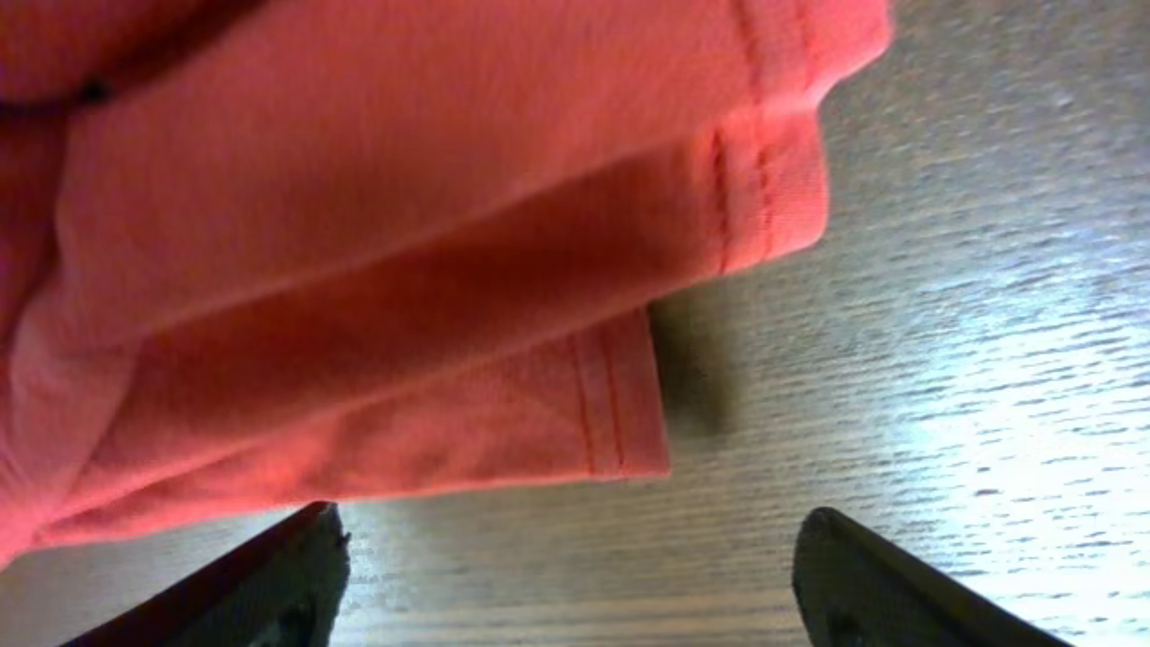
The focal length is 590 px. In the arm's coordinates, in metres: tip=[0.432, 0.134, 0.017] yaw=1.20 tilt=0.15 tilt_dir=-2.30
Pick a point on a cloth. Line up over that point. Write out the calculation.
Cloth: pixel (349, 234)
Where the gripper would land: (583, 468)
Error right in the picture ≈ -0.031 m
Error up in the picture ≈ 0.049 m
Picture right, in the arm's axes = (cos(yaw), sin(yaw)) = (cos(1.20), sin(1.20)) = (0.362, 0.932)
Picture up, in the arm's axes = (-sin(yaw), cos(yaw)) = (-0.932, 0.362)
Move = error right × picture right + error up × picture up = -0.031 × (0.362, 0.932) + 0.049 × (-0.932, 0.362) = (-0.057, -0.011) m
Goal = tip + move = (0.432, 0.134) + (-0.057, -0.011) = (0.375, 0.123) m
Distance to move = √((-0.057)² + (-0.011)²) = 0.058 m
Lined up before the move (within 0.02 m)? 0.058 ≥ 0.02, so no
